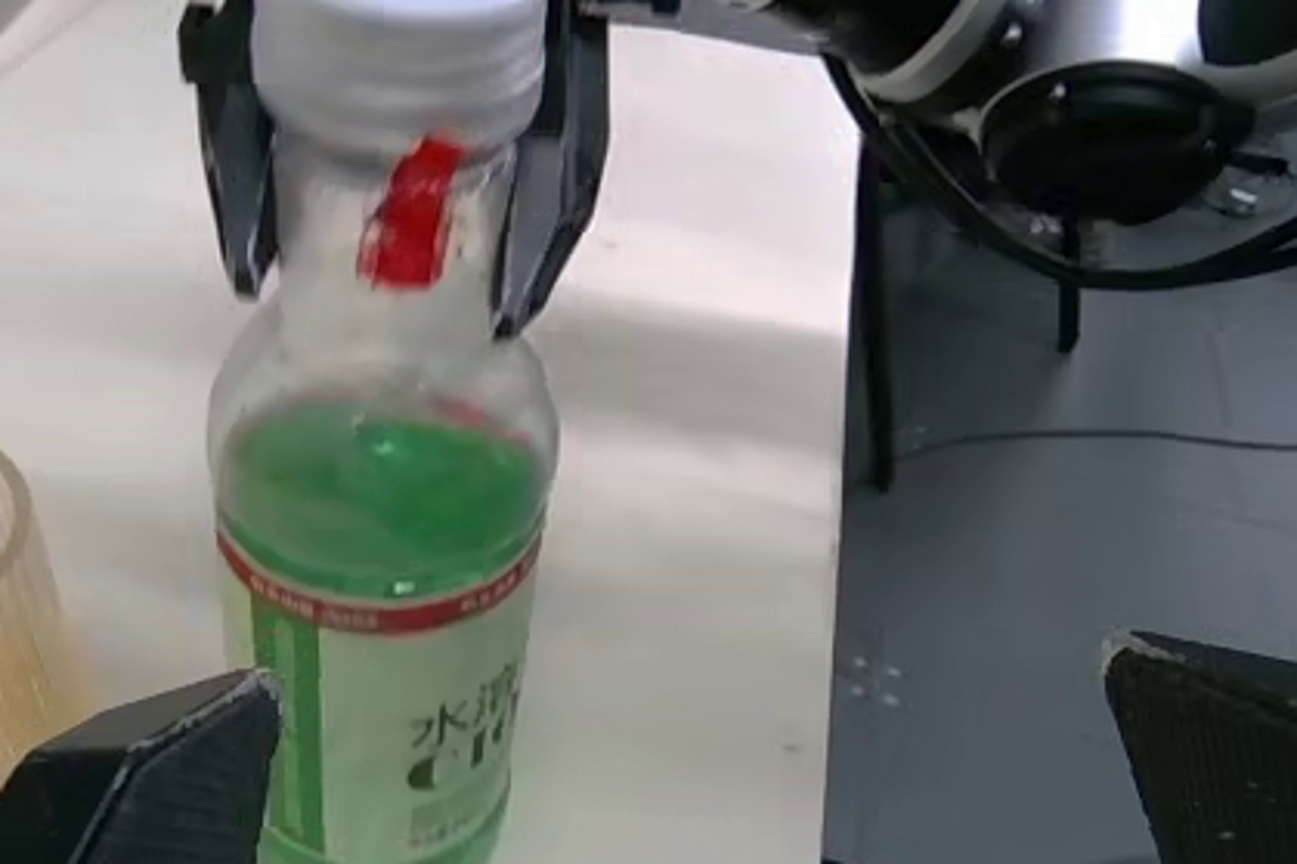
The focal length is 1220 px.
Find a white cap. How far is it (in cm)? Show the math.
Position in the image: (400, 13)
Edges: (255, 27), (543, 27)
Size in the image = 543 - 255 = 288 px
Real size: about 3.8 cm
Depth = focal length * real size / size in the image = 1220 * 3.8 / 288 = 16.1 cm
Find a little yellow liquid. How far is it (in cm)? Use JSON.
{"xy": [357, 503], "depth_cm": 19.5}
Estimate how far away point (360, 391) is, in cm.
19.0
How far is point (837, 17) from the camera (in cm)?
30.3
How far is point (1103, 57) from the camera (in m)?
0.298
